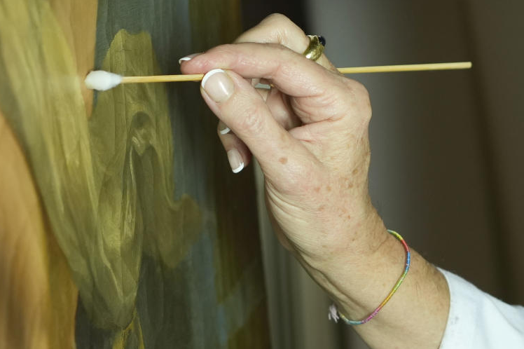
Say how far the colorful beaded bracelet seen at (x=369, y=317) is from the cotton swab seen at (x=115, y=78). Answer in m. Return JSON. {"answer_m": 0.196}
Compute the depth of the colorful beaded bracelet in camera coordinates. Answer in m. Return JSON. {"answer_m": 0.523}
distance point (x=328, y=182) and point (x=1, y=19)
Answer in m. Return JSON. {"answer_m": 0.192}
